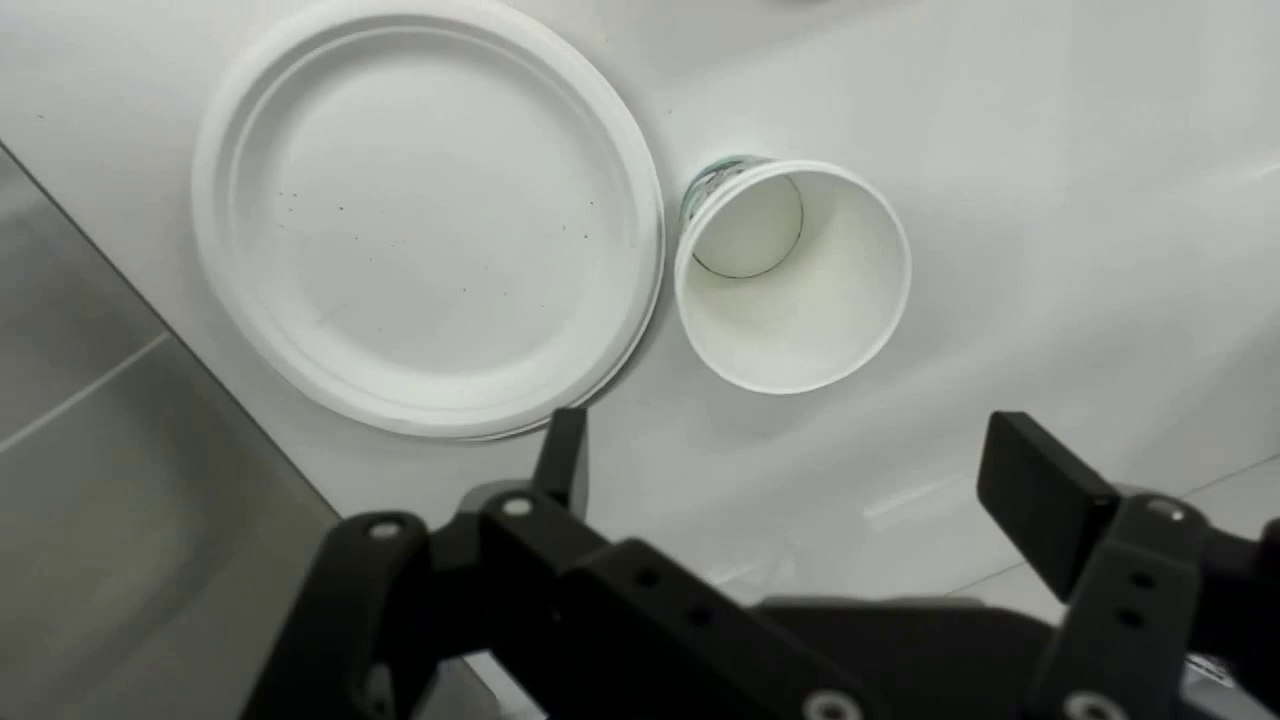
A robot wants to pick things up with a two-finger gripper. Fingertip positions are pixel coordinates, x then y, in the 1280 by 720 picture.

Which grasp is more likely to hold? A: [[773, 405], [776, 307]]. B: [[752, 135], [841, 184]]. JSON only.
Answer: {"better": "A", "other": "finger_hits_object"}

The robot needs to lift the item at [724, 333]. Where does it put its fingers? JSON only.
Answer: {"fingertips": [[622, 294], [732, 288]]}

